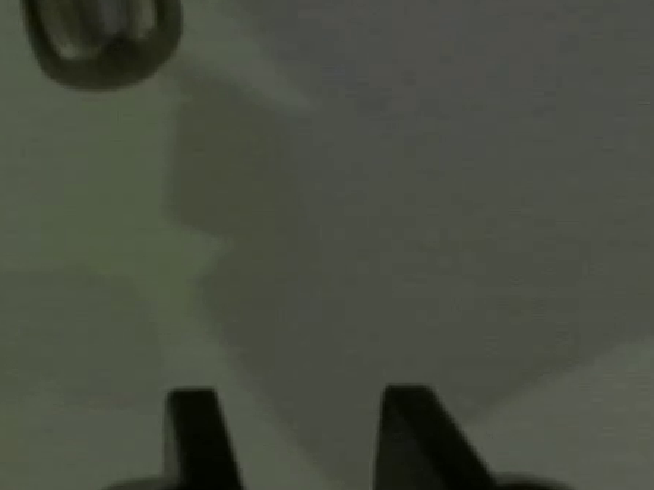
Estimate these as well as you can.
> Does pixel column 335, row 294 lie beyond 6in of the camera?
yes
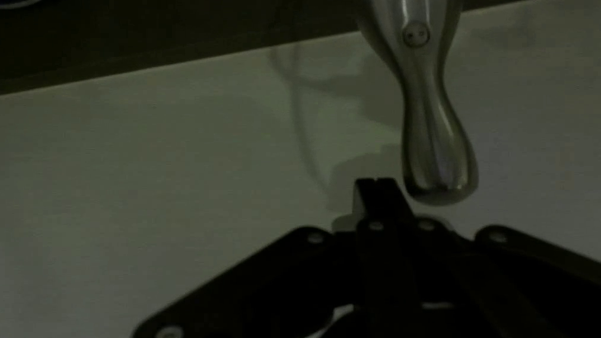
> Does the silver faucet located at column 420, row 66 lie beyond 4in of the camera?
yes
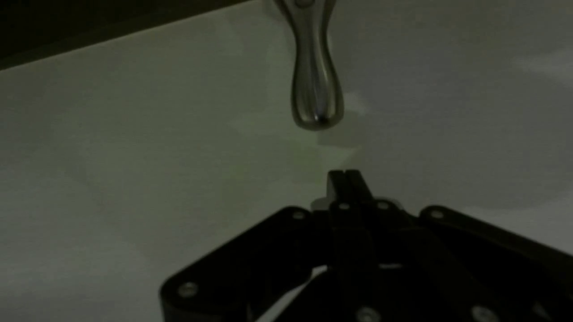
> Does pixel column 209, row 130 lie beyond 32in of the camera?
no
